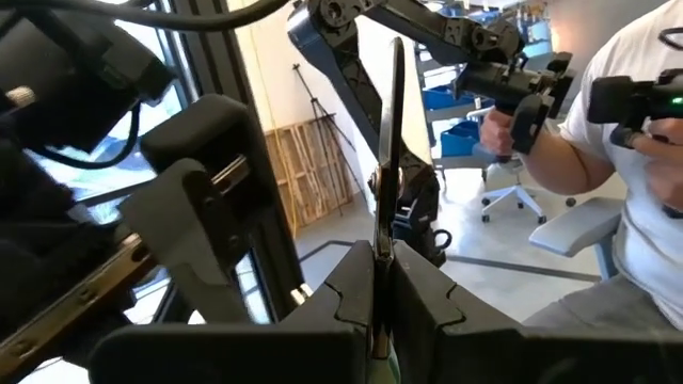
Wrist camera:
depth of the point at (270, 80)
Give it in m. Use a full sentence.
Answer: The camera depth at the point at (270, 80) is 3.33 m.
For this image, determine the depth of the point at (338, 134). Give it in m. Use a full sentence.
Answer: By my estimate, the point at (338, 134) is 3.77 m from the camera.
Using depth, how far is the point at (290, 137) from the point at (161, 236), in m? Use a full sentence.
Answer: The distance separating the point at (290, 137) and the point at (161, 236) is roughly 3.43 m.
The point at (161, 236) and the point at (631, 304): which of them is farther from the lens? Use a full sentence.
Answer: As for the point at (161, 236) and the point at (631, 304), the farther away is the point at (631, 304).
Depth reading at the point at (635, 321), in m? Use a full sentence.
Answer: The distance between the lens and the point at (635, 321) is 0.52 m.
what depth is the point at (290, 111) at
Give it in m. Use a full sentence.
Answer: The photo places the point at (290, 111) at a depth of 3.47 m.
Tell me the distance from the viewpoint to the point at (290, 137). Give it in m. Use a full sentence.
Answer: The point at (290, 137) lies at roughly 3.45 m from the camera.
